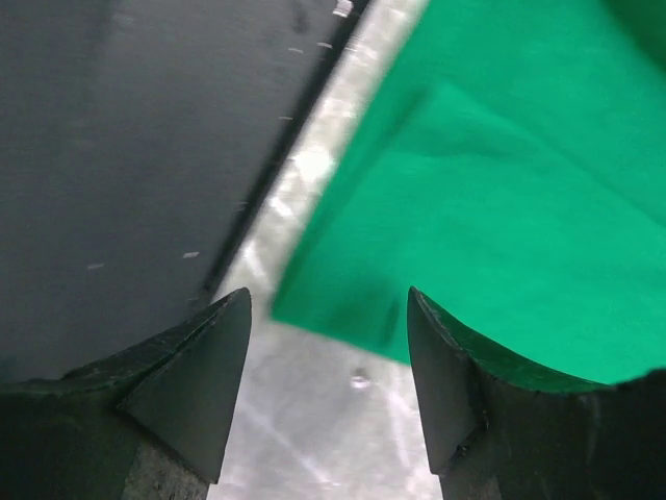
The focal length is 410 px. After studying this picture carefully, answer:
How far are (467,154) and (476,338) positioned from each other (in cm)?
8.4

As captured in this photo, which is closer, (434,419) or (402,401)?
(434,419)

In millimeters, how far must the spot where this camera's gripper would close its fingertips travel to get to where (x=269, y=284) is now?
29

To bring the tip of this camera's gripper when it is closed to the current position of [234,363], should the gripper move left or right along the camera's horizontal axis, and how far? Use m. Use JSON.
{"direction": "left", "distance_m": 0.028}

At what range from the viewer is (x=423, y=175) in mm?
158

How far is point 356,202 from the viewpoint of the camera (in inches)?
6.23

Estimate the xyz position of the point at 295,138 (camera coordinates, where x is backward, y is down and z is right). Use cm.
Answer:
(-15.1, -4.0, -1.7)

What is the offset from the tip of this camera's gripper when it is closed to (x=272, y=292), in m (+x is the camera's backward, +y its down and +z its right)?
(-0.017, -0.001, -0.023)

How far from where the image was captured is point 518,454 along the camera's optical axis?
0.188ft

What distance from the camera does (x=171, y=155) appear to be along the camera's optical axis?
0.481 ft

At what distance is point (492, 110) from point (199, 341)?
0.130 metres

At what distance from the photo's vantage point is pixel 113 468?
65 millimetres

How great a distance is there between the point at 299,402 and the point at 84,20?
0.165 metres

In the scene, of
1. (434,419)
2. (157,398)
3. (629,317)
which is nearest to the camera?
(157,398)

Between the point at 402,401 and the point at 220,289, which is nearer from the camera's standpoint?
the point at 220,289

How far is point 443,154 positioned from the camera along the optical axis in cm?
15.6

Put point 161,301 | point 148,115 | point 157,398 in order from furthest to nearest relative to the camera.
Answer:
1. point 161,301
2. point 148,115
3. point 157,398

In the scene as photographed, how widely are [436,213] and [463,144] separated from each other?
0.028 m

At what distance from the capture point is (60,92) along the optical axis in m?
0.137

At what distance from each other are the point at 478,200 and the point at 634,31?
0.272 feet

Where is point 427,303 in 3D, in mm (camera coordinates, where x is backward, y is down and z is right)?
(-125, 17, 26)

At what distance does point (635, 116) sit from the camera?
0.522 ft

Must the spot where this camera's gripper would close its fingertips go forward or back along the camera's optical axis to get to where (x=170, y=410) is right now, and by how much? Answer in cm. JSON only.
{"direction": "back", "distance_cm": 6.9}

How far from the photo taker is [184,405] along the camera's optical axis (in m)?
0.088

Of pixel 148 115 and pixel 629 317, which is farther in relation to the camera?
pixel 629 317

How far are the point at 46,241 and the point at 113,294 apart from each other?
0.030 m

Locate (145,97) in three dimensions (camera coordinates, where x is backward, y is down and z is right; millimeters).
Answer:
(-140, -52, -68)
